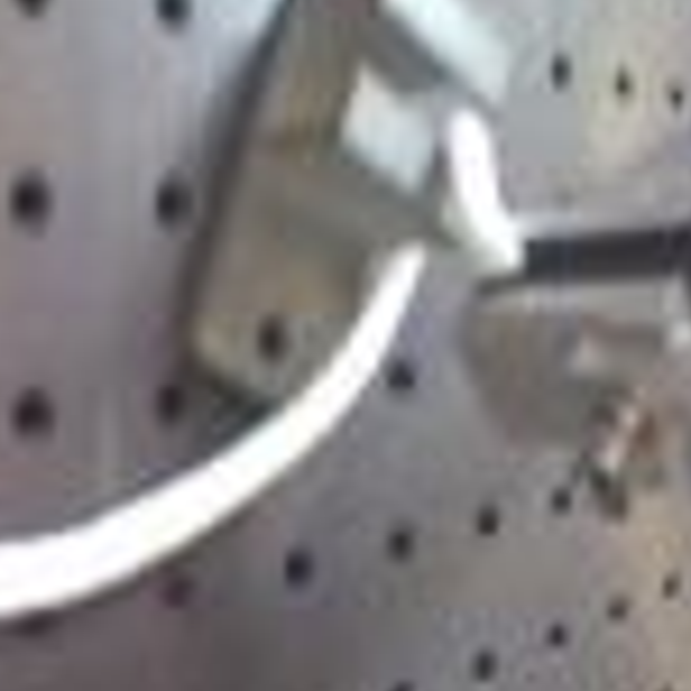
**Taking 20cm as the threshold, is the clip at 354,115 beyond it from the camera? True or false?**
false

**Pixel 327,612 and pixel 78,336: which of them is farther from the lens? Tell me briefly.**
The farther one is pixel 327,612.

**If I'm looking through this camera, how far away is pixel 216,520? Tell me briefly.**
16.1cm or so.

**What's the depth to pixel 161,105? Tell me briefly.**
The depth is 15.1cm.

**How far into the scene is pixel 152,382, counting from the camera? Tell me briefly.**
Roughly 15.3cm from the viewpoint.

**How far into the scene is pixel 253,142, counting from the camera? Tell me briefly.**
About 15.9cm from the camera.

